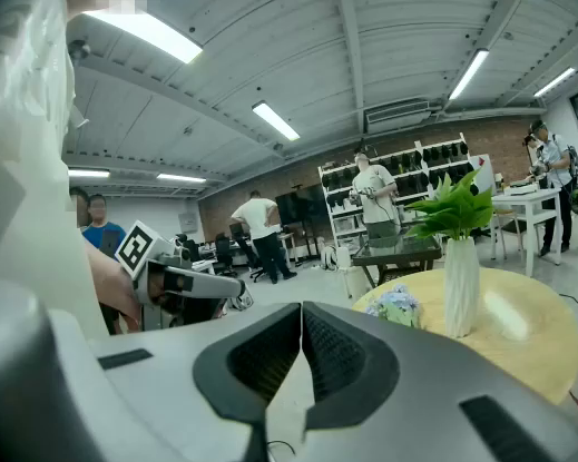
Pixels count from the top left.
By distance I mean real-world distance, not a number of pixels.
Operator: The spot at (x=373, y=110) and the spot at (x=373, y=149): distance? No need to be exact.
Robot: 0.8 m.
Operator: Say which is nearer to the lens: the spot at (x=228, y=292) or the spot at (x=335, y=65).
Robot: The spot at (x=228, y=292).
Operator: Which sits in front relative to the camera, the spot at (x=373, y=149) or the spot at (x=401, y=91)?
Robot: The spot at (x=401, y=91).
Operator: Which one is more in the foreground, the spot at (x=245, y=161) or the spot at (x=373, y=110)?
Robot: The spot at (x=373, y=110).
Operator: how far away is the spot at (x=447, y=205) from the camera in this shot
No need to be exact.
Robot: 0.2 m.
Operator: The spot at (x=228, y=292) and the spot at (x=335, y=65): distance? No need to be exact.
Robot: 2.6 m.
